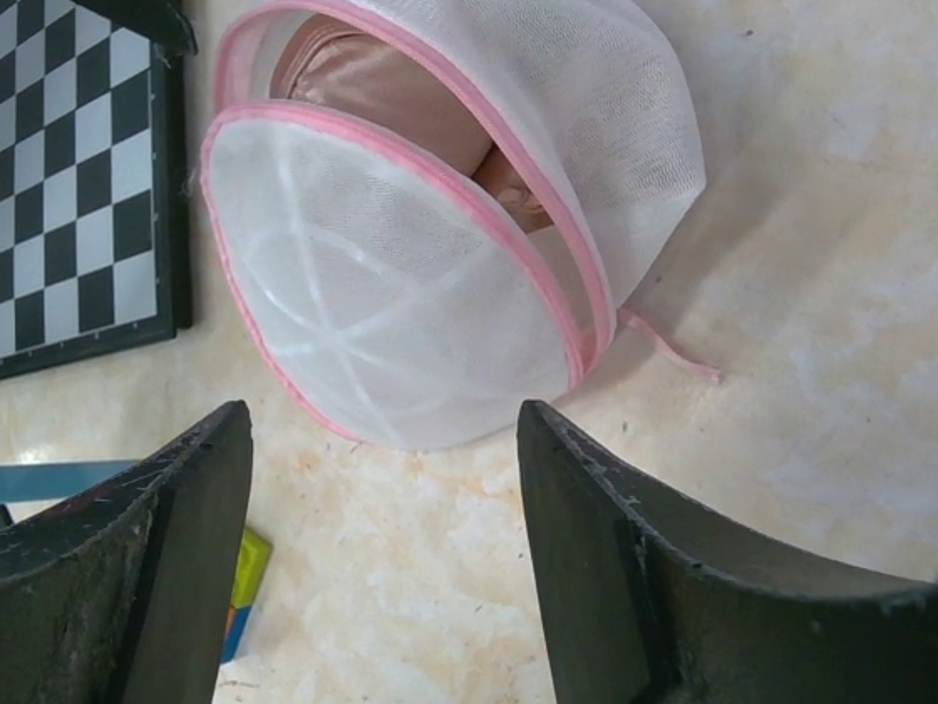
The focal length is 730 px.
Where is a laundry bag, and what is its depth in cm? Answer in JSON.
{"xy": [449, 327], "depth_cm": 22.4}
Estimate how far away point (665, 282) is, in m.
0.259
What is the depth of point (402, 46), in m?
0.185
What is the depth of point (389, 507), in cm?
31.5
